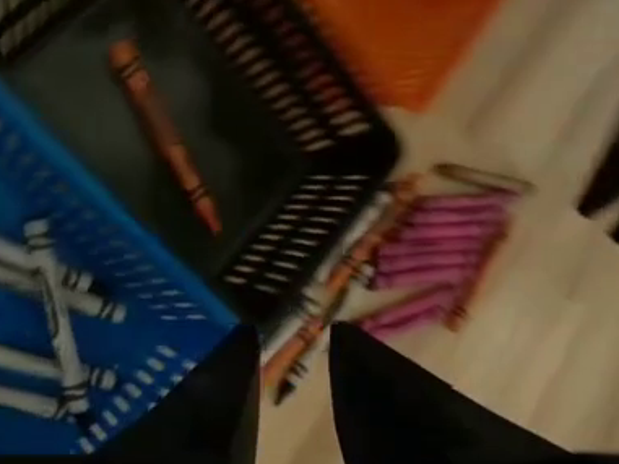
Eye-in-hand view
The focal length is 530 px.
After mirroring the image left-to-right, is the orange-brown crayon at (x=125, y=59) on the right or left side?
right
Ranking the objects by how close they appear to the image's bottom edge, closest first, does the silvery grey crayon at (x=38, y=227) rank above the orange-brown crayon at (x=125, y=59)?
yes
